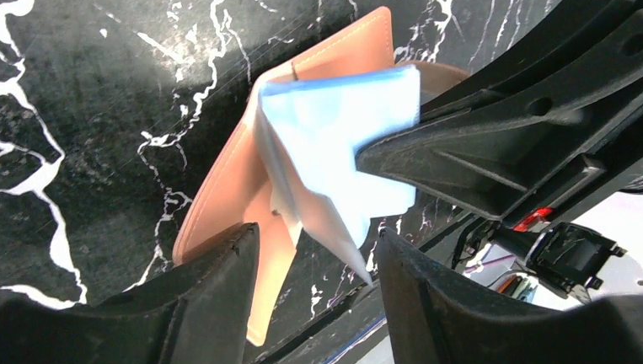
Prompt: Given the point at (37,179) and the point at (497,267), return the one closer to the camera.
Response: the point at (37,179)

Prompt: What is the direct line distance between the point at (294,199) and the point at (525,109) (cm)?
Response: 10.6 cm

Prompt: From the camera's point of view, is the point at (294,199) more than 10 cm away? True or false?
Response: true

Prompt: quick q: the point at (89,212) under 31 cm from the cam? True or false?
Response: true

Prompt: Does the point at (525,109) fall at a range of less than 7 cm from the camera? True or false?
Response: false

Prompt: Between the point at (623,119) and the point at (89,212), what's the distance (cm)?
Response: 21.0 cm

